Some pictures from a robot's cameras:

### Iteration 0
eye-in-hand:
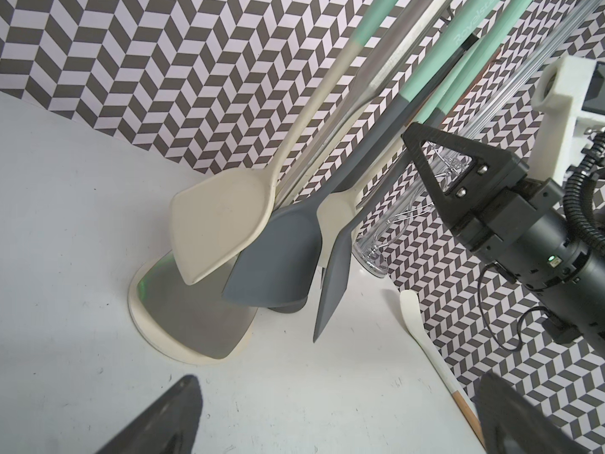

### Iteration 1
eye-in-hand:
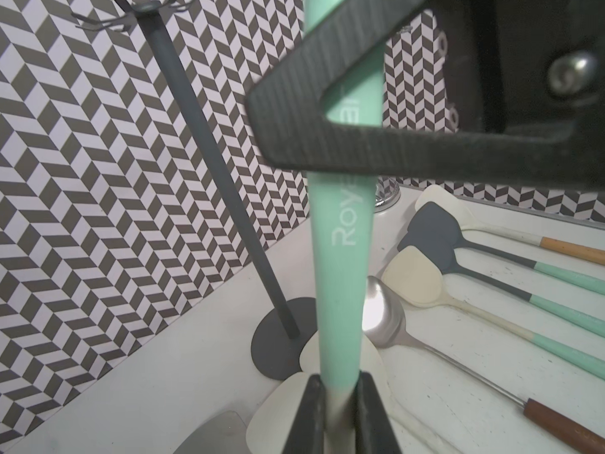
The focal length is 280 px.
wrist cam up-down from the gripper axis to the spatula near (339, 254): up 5.0 centimetres
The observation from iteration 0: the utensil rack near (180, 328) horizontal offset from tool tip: left 13.7 centimetres
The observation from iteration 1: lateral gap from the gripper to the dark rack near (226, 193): left 11.0 centimetres
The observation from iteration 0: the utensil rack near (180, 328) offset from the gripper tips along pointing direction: 13.3 centimetres
